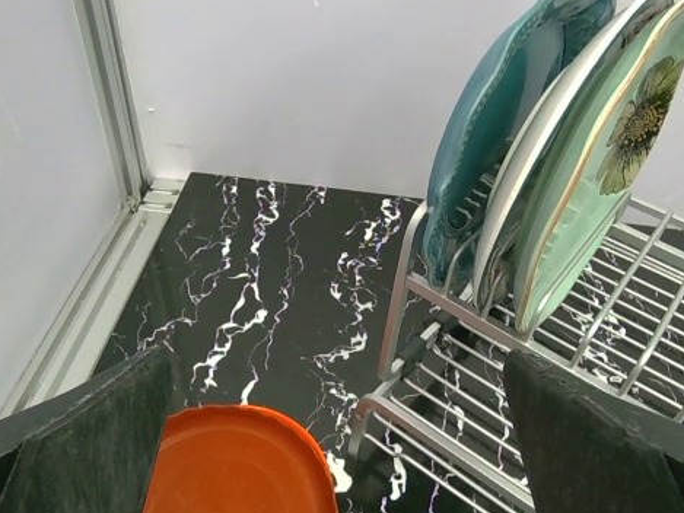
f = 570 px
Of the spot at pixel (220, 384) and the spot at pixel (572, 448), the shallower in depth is the spot at pixel (572, 448).
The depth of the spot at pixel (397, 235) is 710 mm.
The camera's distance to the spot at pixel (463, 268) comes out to 350 mm.
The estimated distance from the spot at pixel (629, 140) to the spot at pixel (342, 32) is 354 mm.
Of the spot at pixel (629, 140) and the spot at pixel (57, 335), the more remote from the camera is the spot at pixel (57, 335).
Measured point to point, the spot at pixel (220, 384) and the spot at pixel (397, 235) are 296 mm apart.
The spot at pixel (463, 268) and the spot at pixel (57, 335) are 445 mm apart.
